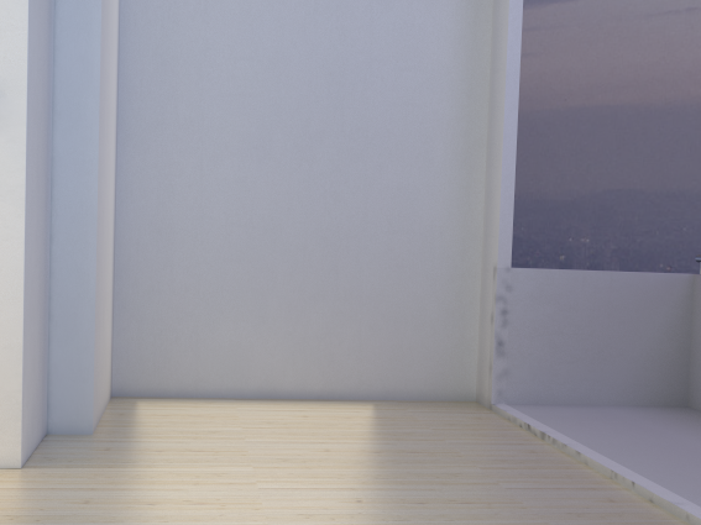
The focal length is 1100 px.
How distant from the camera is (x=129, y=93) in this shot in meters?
5.91

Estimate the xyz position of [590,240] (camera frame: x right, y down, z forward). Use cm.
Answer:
(204, -19, 932)

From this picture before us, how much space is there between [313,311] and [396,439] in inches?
53.0

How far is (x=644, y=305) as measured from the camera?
19.7 feet

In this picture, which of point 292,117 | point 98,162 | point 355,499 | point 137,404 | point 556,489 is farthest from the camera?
point 292,117

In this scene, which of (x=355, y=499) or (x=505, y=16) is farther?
(x=505, y=16)

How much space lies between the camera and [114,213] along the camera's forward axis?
5798mm

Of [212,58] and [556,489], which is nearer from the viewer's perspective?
[556,489]

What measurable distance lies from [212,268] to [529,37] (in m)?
4.87

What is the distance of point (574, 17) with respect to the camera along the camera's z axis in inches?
372

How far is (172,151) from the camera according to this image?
19.5 feet

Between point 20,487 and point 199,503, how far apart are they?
0.65 m

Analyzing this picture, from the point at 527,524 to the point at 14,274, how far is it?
2029mm

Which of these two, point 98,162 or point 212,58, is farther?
point 212,58

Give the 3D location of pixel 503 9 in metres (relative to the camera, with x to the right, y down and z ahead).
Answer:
(0.83, -1.36, 5.96)

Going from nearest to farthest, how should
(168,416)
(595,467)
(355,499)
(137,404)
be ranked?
1. (355,499)
2. (595,467)
3. (168,416)
4. (137,404)

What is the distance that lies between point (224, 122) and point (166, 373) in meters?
1.40

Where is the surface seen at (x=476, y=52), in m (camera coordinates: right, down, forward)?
(0.71, -1.17, 6.17)

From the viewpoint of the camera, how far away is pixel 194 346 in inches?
236

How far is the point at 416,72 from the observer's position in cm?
613

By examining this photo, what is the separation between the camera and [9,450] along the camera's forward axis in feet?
13.2

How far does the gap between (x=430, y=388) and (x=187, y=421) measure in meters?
1.58

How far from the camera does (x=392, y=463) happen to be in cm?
434
